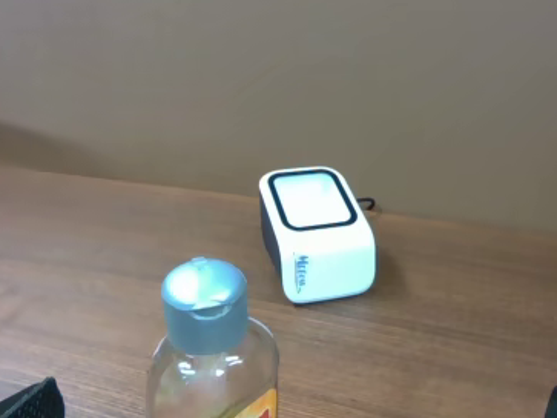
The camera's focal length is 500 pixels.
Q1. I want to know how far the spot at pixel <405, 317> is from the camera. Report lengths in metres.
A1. I'd estimate 0.430 metres.

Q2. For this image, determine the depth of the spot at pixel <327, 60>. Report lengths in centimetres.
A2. It's roughly 58.0 centimetres from the lens.

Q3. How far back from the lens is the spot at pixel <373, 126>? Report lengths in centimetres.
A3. I'd estimate 59.4 centimetres.

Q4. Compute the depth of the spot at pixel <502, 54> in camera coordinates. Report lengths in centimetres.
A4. Approximately 51.6 centimetres.

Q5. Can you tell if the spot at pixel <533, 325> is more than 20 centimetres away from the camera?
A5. Yes

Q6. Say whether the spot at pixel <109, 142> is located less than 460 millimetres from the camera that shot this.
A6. No

